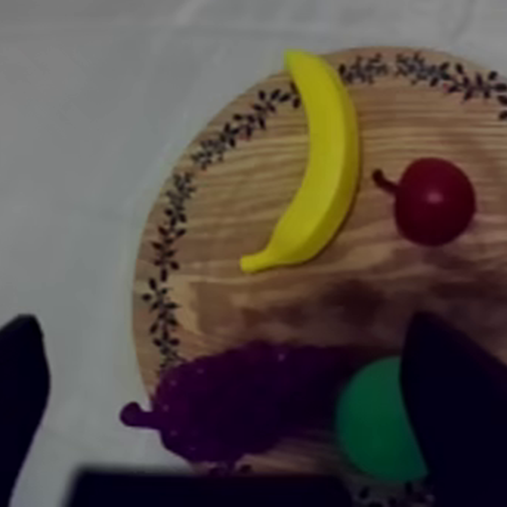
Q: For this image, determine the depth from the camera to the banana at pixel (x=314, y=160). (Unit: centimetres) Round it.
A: 34
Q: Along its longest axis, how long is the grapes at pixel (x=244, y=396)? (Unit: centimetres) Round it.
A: 12
